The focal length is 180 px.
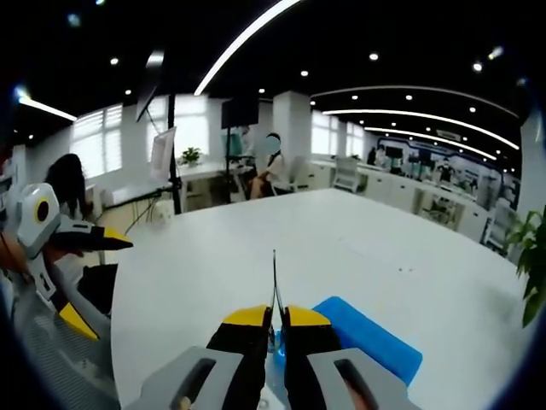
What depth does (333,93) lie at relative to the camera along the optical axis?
341.4 cm

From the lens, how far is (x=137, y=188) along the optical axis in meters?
0.648

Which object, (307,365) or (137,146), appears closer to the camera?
(307,365)

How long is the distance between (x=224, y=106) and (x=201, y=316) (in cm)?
208.1

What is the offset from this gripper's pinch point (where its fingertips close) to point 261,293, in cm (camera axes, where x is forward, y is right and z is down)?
(18.1, -2.9, 7.3)

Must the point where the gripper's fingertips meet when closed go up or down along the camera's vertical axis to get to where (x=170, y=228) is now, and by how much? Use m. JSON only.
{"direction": "up", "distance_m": 0.029}

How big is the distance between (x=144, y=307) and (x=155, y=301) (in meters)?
0.026

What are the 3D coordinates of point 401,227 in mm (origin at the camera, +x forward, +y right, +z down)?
(583, 495, 34)

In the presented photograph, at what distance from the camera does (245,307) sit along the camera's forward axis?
0.896ft

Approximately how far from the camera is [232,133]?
1671 mm

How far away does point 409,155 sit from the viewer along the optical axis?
393.4 centimetres

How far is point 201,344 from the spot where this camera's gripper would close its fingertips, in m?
0.174

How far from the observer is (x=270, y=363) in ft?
0.589

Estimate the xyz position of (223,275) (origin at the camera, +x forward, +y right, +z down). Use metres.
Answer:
(0.348, -0.107, 0.116)

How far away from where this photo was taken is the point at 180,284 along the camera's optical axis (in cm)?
30.9

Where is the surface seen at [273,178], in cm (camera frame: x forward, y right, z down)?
(224.1, -2.3, -51.3)

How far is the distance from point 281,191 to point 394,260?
1.946 m

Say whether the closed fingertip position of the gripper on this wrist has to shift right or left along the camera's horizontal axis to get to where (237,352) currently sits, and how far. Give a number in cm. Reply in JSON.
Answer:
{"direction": "left", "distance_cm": 1.8}

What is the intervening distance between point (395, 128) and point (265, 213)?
19.747ft

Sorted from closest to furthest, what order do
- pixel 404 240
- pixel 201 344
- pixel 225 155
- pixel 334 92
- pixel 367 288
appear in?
pixel 201 344
pixel 367 288
pixel 404 240
pixel 225 155
pixel 334 92

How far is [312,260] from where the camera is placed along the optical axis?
1.329ft

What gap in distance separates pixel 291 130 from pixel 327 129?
78.74 inches

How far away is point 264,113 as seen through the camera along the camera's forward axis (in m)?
4.354

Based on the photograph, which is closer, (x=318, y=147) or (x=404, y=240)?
(x=404, y=240)

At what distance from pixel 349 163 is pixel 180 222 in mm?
2764

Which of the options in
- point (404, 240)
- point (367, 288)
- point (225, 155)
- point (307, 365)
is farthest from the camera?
point (225, 155)

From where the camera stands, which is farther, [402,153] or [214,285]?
[402,153]
